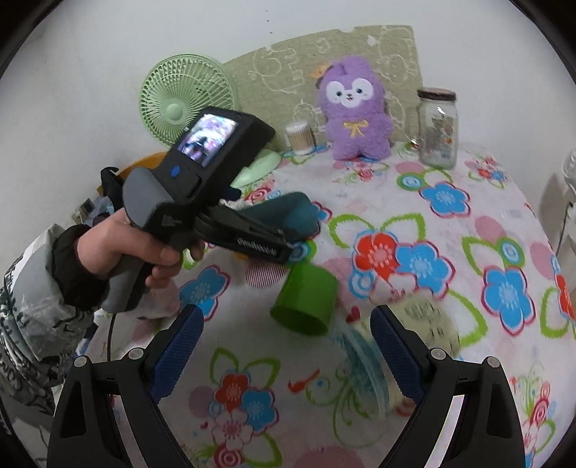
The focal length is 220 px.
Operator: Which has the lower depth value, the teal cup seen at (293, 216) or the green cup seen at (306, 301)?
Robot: green cup
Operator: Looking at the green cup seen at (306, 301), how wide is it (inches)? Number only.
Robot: 1.9
